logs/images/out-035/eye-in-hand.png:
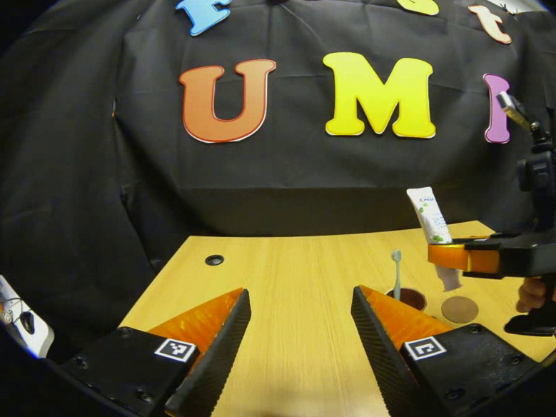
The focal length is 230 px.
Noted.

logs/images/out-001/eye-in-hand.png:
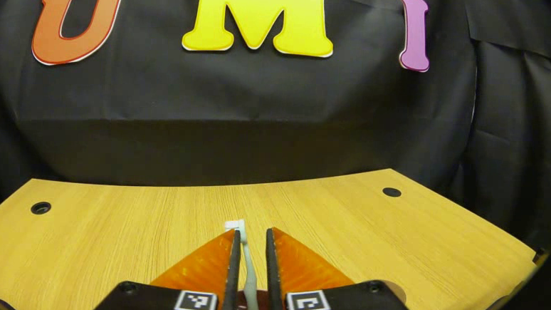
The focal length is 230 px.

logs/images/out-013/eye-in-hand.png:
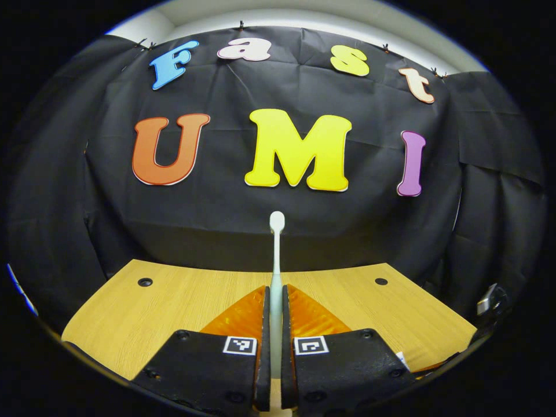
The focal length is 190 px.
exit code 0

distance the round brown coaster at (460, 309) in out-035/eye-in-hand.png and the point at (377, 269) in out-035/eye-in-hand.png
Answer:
The segment joining the round brown coaster at (460, 309) in out-035/eye-in-hand.png and the point at (377, 269) in out-035/eye-in-hand.png has a length of 0.23 meters.
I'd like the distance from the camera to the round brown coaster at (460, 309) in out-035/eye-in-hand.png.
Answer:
In camera coordinates, the round brown coaster at (460, 309) in out-035/eye-in-hand.png has a depth of 0.30 meters.
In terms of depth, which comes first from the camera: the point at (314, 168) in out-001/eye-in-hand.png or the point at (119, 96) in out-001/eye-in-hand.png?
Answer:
From the camera's viewpoint, the closer of the point at (314, 168) in out-001/eye-in-hand.png and the point at (119, 96) in out-001/eye-in-hand.png is the point at (119, 96) in out-001/eye-in-hand.png.
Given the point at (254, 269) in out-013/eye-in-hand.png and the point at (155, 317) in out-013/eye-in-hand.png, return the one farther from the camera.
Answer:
When the point at (254, 269) in out-013/eye-in-hand.png and the point at (155, 317) in out-013/eye-in-hand.png are compared by camera distance, the farther is the point at (254, 269) in out-013/eye-in-hand.png.
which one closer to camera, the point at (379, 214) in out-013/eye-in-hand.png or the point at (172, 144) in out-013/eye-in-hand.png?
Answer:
Of the point at (172, 144) in out-013/eye-in-hand.png and the point at (379, 214) in out-013/eye-in-hand.png, the one nearer the lens is the point at (172, 144) in out-013/eye-in-hand.png.
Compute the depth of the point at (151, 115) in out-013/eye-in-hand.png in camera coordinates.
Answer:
The point at (151, 115) in out-013/eye-in-hand.png sits 0.49 meters from the camera.
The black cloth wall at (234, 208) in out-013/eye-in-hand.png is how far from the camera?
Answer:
The distance from the camera to the black cloth wall at (234, 208) in out-013/eye-in-hand.png is 0.57 meters.
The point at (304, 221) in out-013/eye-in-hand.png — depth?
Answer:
Along the camera's viewing axis, the point at (304, 221) in out-013/eye-in-hand.png is 0.60 meters out.
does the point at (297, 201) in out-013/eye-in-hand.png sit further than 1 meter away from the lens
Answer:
no
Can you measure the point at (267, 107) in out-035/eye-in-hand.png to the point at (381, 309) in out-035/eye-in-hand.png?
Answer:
Going straight from the point at (267, 107) in out-035/eye-in-hand.png to the point at (381, 309) in out-035/eye-in-hand.png covers 0.63 meters.
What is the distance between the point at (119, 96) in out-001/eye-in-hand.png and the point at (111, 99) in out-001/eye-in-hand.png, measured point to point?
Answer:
The distance from the point at (119, 96) in out-001/eye-in-hand.png to the point at (111, 99) in out-001/eye-in-hand.png is 0.02 meters.
